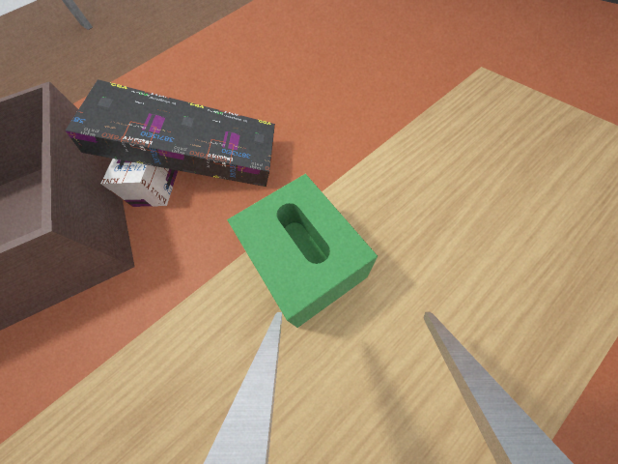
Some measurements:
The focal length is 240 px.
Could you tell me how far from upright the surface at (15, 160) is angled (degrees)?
0
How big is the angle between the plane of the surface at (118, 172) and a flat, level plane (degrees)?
0
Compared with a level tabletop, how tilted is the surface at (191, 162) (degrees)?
90
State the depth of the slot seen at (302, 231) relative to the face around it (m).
0.029
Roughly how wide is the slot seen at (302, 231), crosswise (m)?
0.017
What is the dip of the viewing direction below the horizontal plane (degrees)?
64
